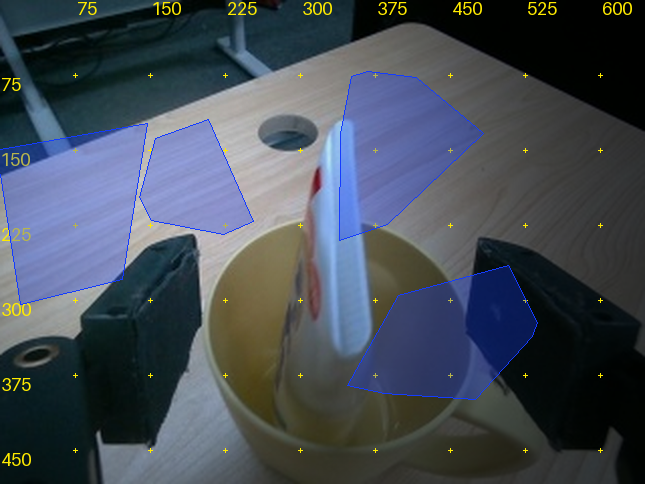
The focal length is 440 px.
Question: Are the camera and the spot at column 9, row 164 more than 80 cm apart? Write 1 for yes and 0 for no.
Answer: 1

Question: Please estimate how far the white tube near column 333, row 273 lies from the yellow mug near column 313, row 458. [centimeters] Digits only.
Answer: 6.6

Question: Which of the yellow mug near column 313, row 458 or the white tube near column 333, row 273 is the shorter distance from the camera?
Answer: white tube

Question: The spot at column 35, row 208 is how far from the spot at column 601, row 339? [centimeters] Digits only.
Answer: 33.3

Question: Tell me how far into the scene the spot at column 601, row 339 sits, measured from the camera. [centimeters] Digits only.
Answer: 6.8

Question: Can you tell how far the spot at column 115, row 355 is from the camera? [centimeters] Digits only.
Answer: 6.5

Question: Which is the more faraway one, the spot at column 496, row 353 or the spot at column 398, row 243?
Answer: spot at column 398, row 243

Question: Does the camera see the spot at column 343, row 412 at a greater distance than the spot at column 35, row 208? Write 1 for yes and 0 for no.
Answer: 0

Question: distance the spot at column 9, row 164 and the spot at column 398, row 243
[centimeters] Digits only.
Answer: 145.4

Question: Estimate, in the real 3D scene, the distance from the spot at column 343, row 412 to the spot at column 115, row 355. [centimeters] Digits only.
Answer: 6.8

